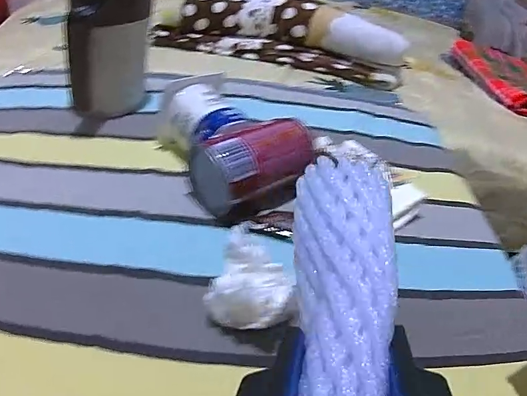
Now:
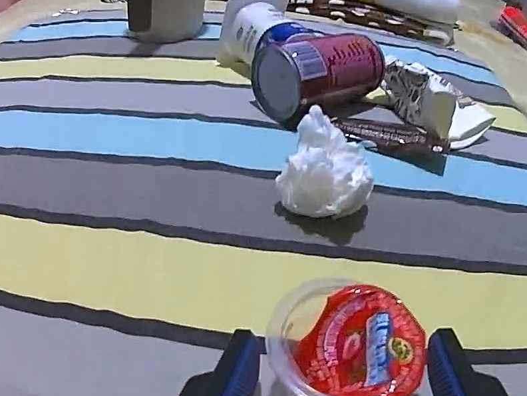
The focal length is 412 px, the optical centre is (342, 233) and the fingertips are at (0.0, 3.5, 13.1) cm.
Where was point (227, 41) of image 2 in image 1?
[166, 122]
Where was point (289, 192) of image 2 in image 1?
[220, 310]
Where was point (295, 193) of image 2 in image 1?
[225, 311]
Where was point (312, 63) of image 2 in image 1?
[242, 163]
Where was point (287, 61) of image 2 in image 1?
[217, 165]
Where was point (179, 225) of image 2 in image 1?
[126, 339]
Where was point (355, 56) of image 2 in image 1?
[286, 147]
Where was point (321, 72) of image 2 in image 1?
[251, 171]
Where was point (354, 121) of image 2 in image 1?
[285, 214]
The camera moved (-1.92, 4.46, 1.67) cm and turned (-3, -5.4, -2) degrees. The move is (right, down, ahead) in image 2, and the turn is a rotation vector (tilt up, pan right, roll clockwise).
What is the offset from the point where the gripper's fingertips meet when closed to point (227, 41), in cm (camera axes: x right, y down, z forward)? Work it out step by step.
Match in image 1: (166, 122)
Lens distortion: too large to triangulate
Estimated depth ≈ 29.3 cm
Right of the camera ≈ -9.1 cm
Down from the camera ≈ -15.3 cm
From the fingertips = (right, down, depth) - fingertips = (-9.1, -15.3, 29.3) - (0.0, 3.5, 13.1) = (-9.1, -18.8, 16.2) cm
Would the fingertips close on that exact spot? no
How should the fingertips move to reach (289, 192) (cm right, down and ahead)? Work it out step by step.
Match in image 1: (220, 310)
Lens distortion: small
Corrected for the turn = (220, 310) rotated by (3, 5.4, 2) degrees = (260, 283)
Disparity in y = 283 - 192 = 91 px
Pixels from centre = 283 - 233 = 50 px
Depth = (focal length * move down - pixels from centre * move ahead) / disparity = (412 * 4.46 - 50 * 1.67) / 91 = (1837.52 - 83.5) / 91 = 1754.02 / 91 = 19.3 cm
Right of the camera = (x - centre x) * depth / focal length = (289 - 342) * 19.3 / 412 = -2.5 cm
Down from the camera = (y - centre y) * depth / focal length = (192 - 233) * 19.3 / 412 = -1.9 cm
From the fingertips = (right, down, depth) - fingertips = (-2.5, -1.9, 19.3) - (0.0, 3.5, 13.1) = (-2.5, -5.4, 6.2) cm
Would the fingertips close on that exact spot? no
